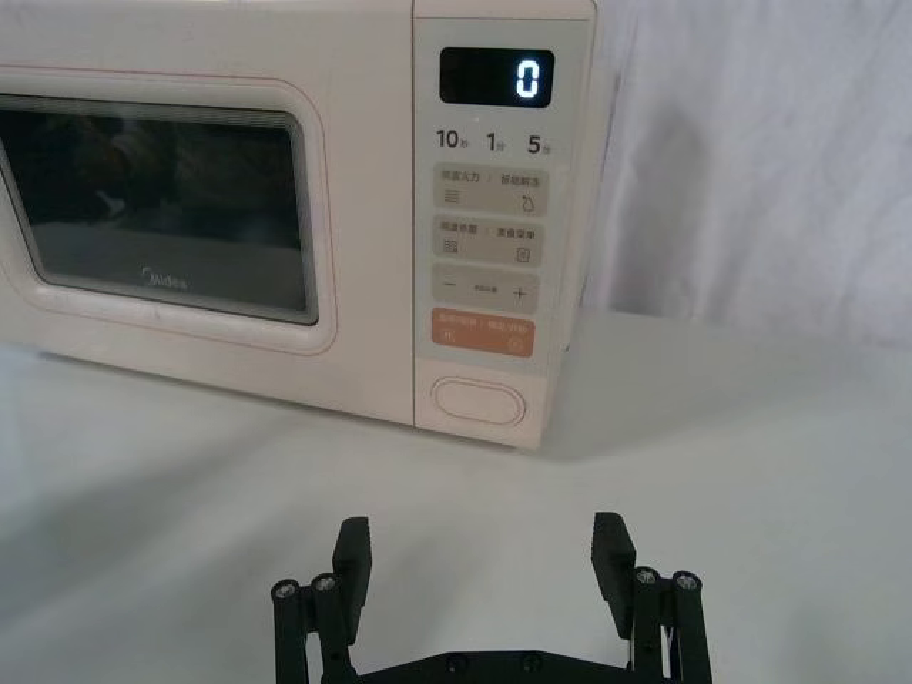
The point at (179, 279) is 9 centimetres above the table.
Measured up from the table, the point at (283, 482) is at 0 centimetres.
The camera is 24 centimetres above the table.
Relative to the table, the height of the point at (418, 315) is 9 centimetres.
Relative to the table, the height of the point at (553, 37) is 24 centimetres.
